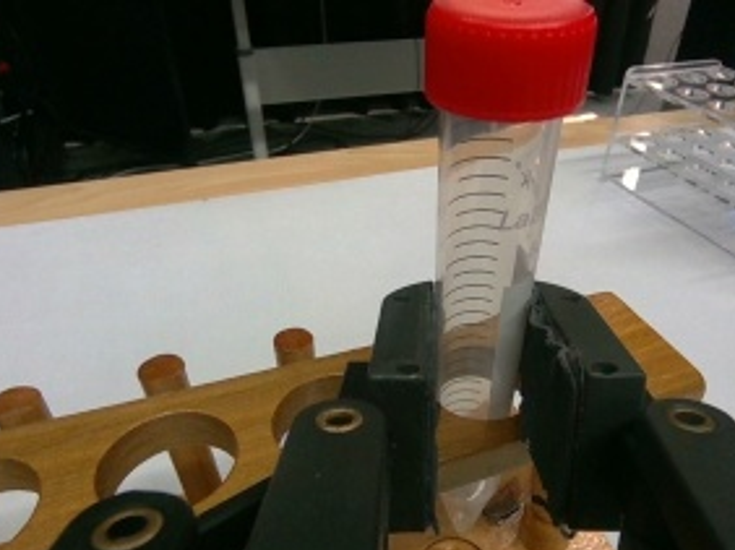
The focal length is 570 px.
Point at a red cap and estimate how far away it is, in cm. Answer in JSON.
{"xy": [509, 45], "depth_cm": 6.0}
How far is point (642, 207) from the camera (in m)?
0.362
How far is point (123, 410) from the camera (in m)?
0.105
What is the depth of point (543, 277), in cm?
29.6
